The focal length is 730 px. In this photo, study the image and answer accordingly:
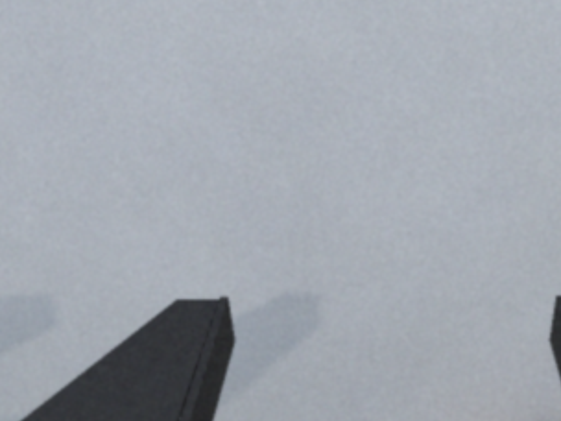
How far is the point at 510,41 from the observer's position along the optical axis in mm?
128

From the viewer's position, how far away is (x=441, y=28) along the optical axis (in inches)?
5.09

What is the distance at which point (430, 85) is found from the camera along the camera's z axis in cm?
13.5

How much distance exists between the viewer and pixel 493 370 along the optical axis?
0.554 ft

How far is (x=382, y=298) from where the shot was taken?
16.2 centimetres

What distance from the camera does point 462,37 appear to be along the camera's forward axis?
0.129 m

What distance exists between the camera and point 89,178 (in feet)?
0.515
